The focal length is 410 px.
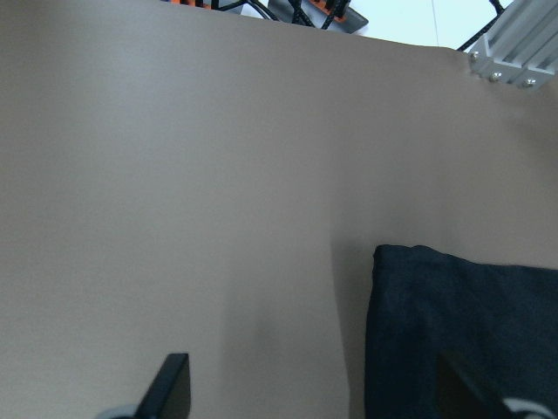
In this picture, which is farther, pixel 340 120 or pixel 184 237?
pixel 340 120

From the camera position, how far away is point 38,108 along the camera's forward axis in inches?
10.75

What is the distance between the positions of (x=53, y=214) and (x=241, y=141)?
0.129 meters

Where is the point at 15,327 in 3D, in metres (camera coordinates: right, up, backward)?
(-0.144, -0.063, -0.220)

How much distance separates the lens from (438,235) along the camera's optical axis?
0.291 metres

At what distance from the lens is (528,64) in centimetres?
33.1

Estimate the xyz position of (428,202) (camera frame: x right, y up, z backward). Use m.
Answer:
(0.110, 0.007, -0.300)

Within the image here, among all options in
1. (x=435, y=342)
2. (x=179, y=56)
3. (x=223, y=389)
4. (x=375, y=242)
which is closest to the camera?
(x=223, y=389)

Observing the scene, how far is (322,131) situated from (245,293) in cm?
13.5

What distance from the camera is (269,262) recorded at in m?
0.260

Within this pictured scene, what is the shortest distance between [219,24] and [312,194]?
0.515 feet

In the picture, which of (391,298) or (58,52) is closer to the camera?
(391,298)

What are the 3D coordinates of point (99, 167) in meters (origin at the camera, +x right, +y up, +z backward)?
(-0.118, 0.029, -0.266)

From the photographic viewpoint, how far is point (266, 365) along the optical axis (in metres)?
0.234

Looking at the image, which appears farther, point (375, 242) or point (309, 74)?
point (309, 74)

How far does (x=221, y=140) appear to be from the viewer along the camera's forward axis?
0.946ft

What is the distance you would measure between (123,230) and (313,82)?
0.592ft

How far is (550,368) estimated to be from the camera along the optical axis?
0.861ft

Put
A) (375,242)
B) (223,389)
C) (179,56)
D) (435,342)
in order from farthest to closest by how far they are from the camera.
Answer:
(179,56) → (375,242) → (435,342) → (223,389)

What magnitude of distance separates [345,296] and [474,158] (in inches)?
6.32

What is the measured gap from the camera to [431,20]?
476mm

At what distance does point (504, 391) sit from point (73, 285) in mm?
268

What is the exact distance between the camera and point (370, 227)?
0.930 ft
